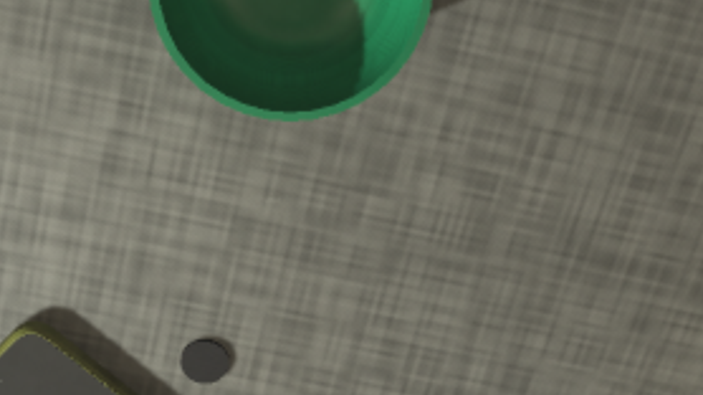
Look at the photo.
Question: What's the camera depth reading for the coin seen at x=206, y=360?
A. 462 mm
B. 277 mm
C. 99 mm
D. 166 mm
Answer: A. 462 mm

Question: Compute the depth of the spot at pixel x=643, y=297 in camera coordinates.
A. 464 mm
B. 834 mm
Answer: A. 464 mm

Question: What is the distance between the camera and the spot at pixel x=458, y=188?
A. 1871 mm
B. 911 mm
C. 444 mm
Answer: C. 444 mm

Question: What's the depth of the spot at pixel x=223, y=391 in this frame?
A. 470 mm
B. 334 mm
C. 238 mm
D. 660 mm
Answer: A. 470 mm

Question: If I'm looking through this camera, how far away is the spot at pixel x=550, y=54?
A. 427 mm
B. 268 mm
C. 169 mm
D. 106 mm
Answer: A. 427 mm

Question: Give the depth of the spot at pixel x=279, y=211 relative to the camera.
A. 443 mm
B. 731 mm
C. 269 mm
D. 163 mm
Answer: A. 443 mm

